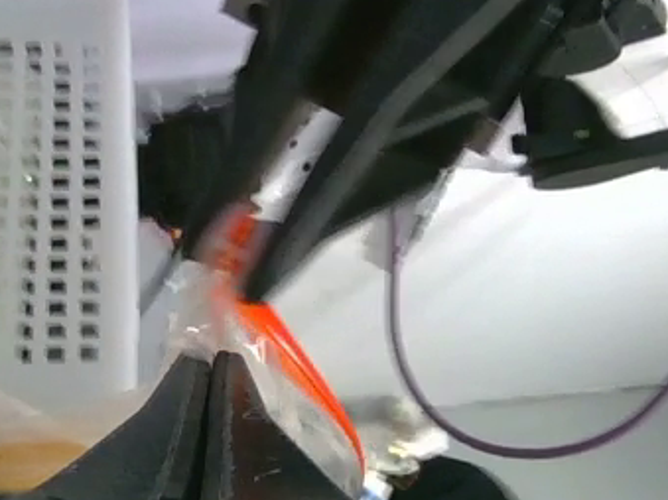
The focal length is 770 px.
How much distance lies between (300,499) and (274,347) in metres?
0.071

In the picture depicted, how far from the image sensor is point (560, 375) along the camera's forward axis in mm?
2340

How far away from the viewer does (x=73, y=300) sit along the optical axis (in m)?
0.328

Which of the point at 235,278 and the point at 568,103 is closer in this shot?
the point at 235,278

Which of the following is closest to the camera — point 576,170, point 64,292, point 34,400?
point 34,400

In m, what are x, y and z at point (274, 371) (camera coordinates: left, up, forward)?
(0.011, -0.023, 0.147)

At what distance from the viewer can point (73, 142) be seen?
0.355 meters

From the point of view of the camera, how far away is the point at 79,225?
1.121 feet

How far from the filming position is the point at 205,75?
949 mm

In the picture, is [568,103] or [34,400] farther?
[568,103]

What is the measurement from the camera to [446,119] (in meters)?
0.179

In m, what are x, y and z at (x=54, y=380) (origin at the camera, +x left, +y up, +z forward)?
(0.117, -0.055, 0.311)

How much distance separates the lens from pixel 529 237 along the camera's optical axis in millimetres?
1589

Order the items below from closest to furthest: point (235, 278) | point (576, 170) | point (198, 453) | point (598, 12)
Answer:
point (198, 453) < point (235, 278) < point (598, 12) < point (576, 170)

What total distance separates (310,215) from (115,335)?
21.5 centimetres

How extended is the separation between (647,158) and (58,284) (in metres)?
0.367

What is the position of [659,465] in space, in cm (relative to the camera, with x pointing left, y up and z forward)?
(-93.8, -62.9, 232.5)

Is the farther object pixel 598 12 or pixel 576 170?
pixel 576 170

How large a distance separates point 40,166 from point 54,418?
12.1 centimetres

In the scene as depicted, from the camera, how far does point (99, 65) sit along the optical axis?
14.65 inches

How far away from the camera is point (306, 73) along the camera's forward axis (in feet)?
0.471

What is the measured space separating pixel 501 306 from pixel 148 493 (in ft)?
6.027

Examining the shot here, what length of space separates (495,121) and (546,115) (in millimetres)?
350
